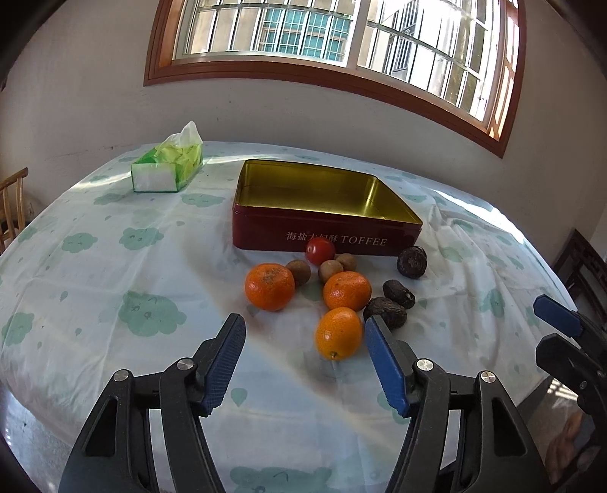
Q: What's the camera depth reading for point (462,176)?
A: 31.5 in
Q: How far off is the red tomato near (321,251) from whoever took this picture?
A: 9.3 in
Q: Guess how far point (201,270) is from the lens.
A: 8.3 in
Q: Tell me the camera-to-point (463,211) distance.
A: 21.5 in
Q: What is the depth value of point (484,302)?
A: 9.6 in
